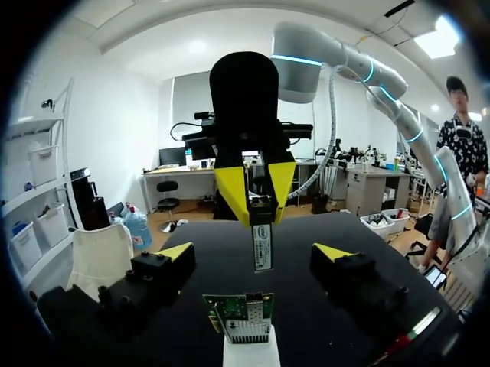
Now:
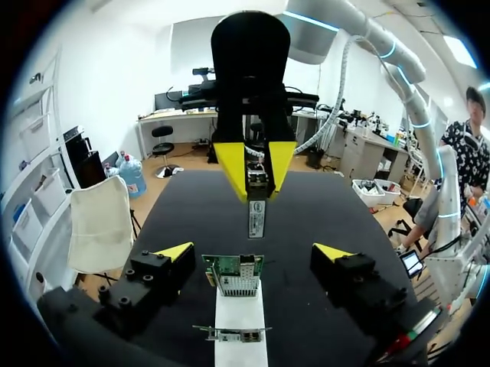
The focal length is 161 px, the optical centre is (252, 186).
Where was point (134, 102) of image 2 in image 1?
[139, 153]
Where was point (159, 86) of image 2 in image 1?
[162, 141]
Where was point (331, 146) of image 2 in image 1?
[334, 189]
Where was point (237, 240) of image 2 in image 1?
[245, 287]
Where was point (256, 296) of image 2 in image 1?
[269, 342]
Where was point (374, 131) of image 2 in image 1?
[373, 164]
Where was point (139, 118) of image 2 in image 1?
[144, 171]
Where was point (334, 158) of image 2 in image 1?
[339, 201]
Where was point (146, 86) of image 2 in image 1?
[149, 140]
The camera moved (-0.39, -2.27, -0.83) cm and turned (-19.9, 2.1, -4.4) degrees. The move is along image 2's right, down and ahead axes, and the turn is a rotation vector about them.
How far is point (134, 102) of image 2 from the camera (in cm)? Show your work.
In image 1: (139, 153)
Lens distortion: too large to triangulate
Depth ≈ 176.8 cm
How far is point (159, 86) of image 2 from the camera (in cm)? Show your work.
In image 1: (162, 141)
Lens distortion: too large to triangulate
Depth ≈ 221.0 cm
